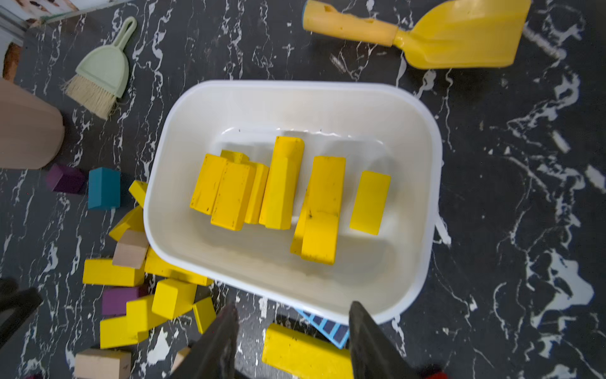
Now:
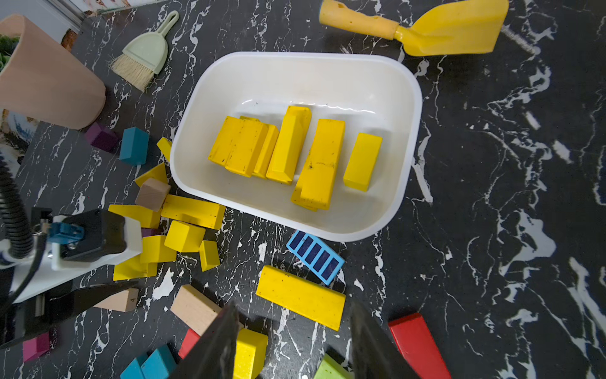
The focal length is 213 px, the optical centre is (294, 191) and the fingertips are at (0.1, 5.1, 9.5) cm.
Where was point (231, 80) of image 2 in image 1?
[205, 111]
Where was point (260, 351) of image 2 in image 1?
out of view
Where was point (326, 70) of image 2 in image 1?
[319, 100]
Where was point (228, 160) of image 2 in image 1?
[213, 211]
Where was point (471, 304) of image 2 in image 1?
[501, 361]
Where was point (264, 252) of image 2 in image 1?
[265, 307]
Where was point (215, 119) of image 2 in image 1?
[193, 156]
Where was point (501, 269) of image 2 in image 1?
[533, 320]
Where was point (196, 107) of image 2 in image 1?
[169, 148]
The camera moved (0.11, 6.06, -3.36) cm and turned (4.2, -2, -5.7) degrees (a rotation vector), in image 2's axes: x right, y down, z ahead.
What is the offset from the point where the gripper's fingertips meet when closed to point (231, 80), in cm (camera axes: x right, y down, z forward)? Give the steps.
In image 1: (205, 111)
Lens distortion: small, but non-square pixels can throw off triangulation
Depth by eye: about 27.1 cm
Right of the camera: about -8.0 cm
Down from the camera: about -13.2 cm
Offset = (right, down, depth) - fingertips = (-8.0, -13.2, 27.1) - (0.1, 5.1, 9.5) = (-8.1, -18.3, 17.6) cm
Between the fingers? no
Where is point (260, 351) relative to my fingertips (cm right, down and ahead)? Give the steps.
In image 1: out of view, so can't triangulate
Depth by eye: about 21.3 cm
Right of the camera: about -3.3 cm
Down from the camera: about 14.9 cm
Offset = (right, down, depth) - fingertips = (-3.3, 14.9, 21.3) - (0.1, 5.1, 9.5) = (-3.4, 9.8, 11.8) cm
Between the fingers? no
